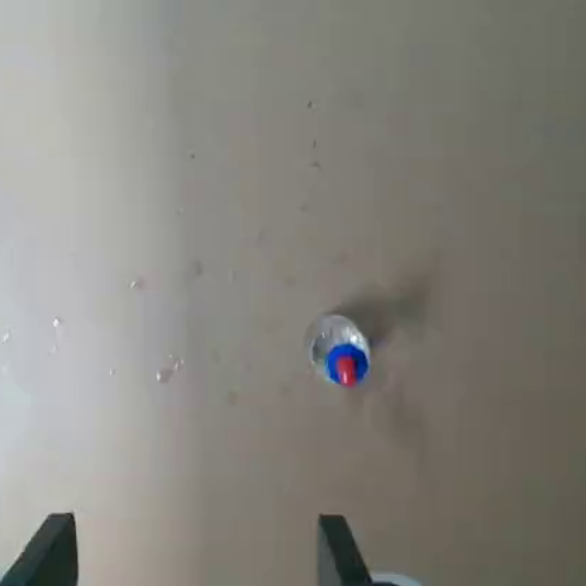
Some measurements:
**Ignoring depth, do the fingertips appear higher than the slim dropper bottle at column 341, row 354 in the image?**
no

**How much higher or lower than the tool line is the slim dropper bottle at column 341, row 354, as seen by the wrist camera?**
up 8 millimeters

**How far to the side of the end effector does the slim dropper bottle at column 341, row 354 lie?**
right 100 millimeters

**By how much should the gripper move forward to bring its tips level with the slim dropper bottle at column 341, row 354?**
approximately 304 millimeters

